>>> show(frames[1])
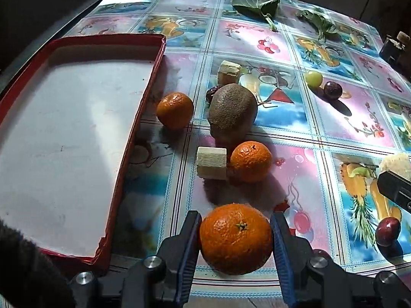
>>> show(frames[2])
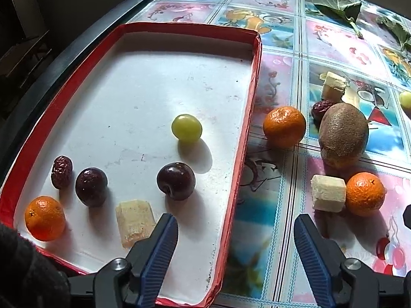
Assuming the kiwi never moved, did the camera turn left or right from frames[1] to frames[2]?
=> left
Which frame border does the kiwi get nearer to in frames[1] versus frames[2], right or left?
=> left
